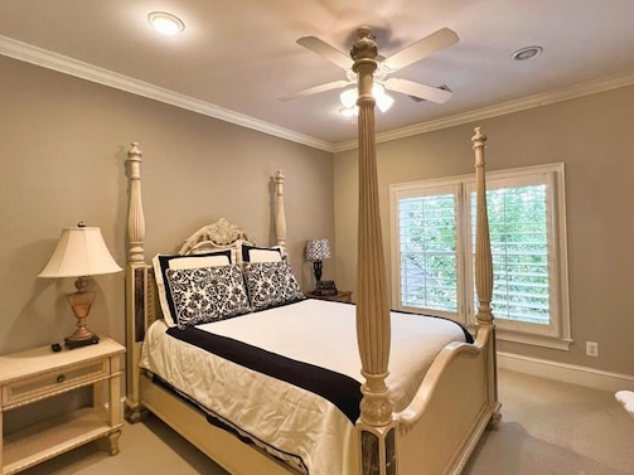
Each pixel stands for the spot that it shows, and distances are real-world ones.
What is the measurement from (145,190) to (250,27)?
160 cm

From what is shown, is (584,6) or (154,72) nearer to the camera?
(584,6)

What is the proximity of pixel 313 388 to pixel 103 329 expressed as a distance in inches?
77.7

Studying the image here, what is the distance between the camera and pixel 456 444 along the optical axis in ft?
6.12

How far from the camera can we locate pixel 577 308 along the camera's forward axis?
9.62 ft

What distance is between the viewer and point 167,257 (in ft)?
8.89

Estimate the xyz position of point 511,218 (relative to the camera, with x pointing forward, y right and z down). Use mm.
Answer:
(3199, 1900, -187)

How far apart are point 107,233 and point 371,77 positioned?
2.34 m

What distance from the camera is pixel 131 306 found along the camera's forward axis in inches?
104

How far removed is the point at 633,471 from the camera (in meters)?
1.87

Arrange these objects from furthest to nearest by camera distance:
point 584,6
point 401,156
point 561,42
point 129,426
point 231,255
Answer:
point 401,156 > point 231,255 > point 129,426 > point 561,42 > point 584,6

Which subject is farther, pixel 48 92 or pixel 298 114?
pixel 298 114

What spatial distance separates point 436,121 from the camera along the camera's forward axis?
3.68 m

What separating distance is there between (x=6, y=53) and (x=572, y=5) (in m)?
3.45

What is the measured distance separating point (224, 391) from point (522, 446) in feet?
6.33

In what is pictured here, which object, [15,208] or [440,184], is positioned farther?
[440,184]

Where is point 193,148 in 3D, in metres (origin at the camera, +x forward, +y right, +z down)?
(3.18, -1.16, -0.85)

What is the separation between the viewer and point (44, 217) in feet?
7.72

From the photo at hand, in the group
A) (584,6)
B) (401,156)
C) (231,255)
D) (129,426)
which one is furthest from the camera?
(401,156)

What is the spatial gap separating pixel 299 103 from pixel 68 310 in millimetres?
2519

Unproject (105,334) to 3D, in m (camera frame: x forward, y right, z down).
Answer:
(2.63, -1.60, 0.73)

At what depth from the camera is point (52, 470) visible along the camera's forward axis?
2134 millimetres

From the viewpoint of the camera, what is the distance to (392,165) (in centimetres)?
412
